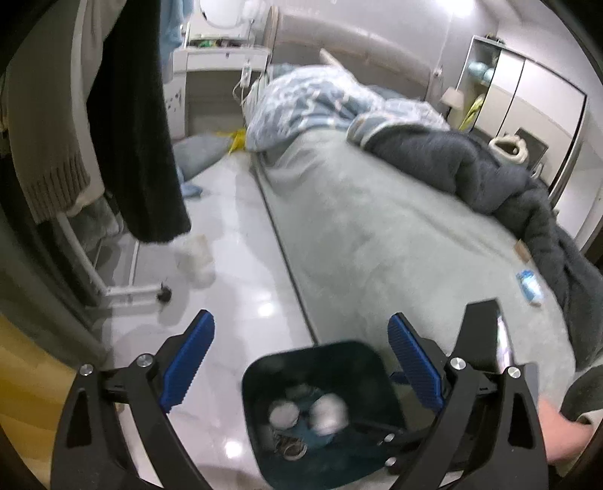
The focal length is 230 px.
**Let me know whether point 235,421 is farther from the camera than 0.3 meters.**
Yep.

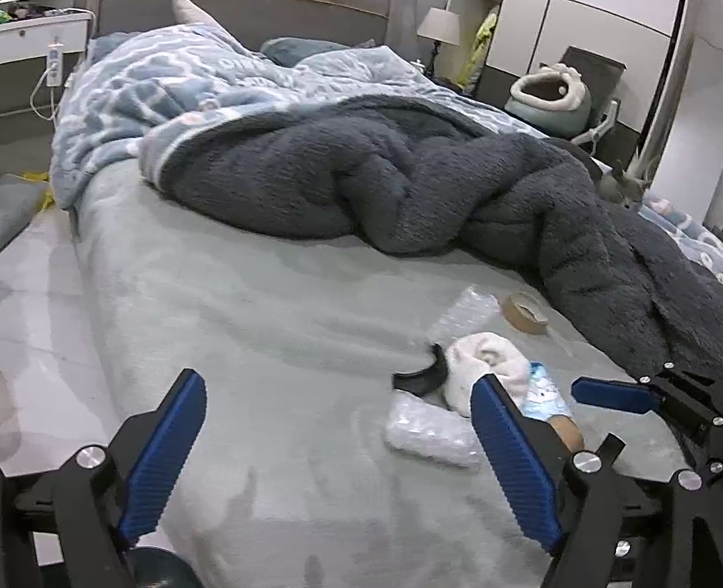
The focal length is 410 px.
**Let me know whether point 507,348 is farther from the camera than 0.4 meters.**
Nope.

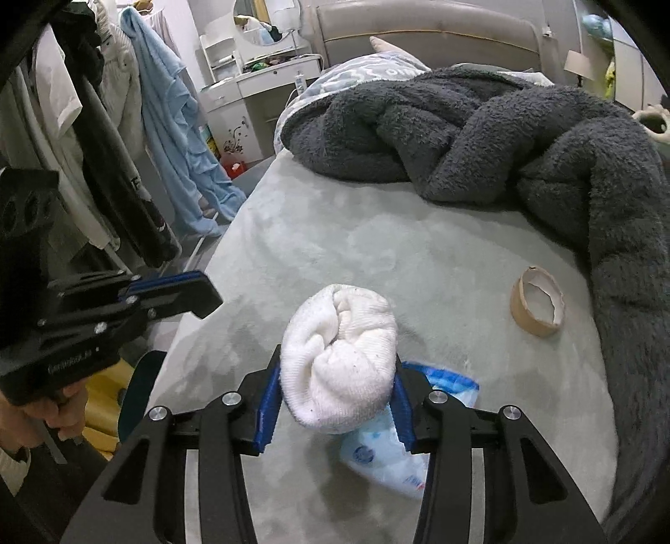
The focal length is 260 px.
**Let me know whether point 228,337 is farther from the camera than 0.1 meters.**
Yep.

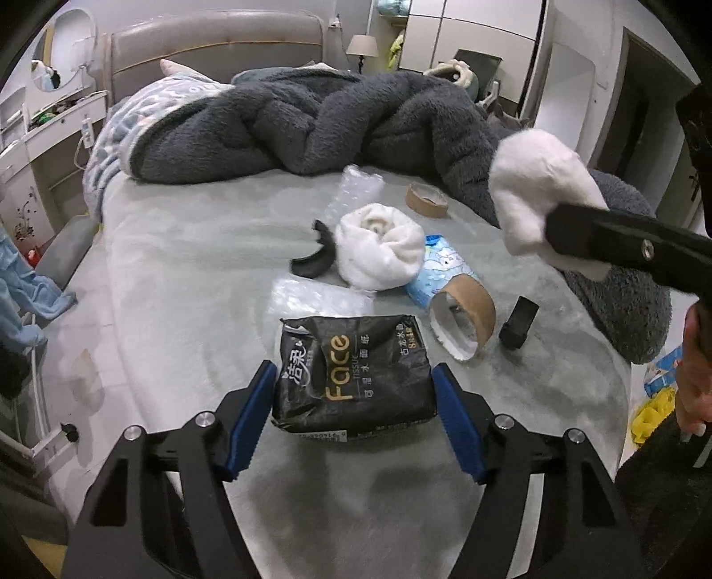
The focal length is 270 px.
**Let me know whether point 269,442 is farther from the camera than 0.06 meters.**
Yep.

